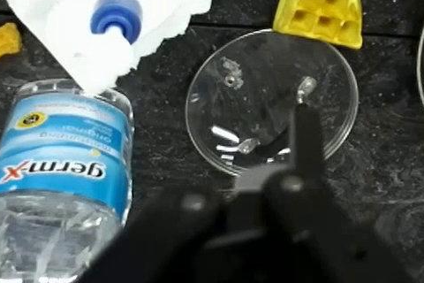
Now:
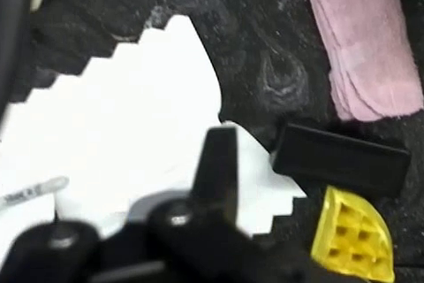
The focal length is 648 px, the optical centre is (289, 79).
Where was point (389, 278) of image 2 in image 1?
[356, 43]
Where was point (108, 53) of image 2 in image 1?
out of view
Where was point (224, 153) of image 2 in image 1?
on the gripper
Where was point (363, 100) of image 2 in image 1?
out of view
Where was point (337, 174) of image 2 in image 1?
out of view
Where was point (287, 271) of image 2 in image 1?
on the gripper
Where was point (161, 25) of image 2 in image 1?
out of view
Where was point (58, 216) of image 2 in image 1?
out of view
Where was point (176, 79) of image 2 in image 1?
out of view
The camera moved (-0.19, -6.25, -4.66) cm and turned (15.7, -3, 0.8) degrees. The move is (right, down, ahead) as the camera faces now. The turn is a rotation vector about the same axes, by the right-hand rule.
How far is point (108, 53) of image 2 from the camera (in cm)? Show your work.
In image 1: out of view, so can't triangulate
Depth ≈ 56.8 cm
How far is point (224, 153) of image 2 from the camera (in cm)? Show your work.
In image 1: it moves with the camera, so can't triangulate
Depth ≈ 14.2 cm
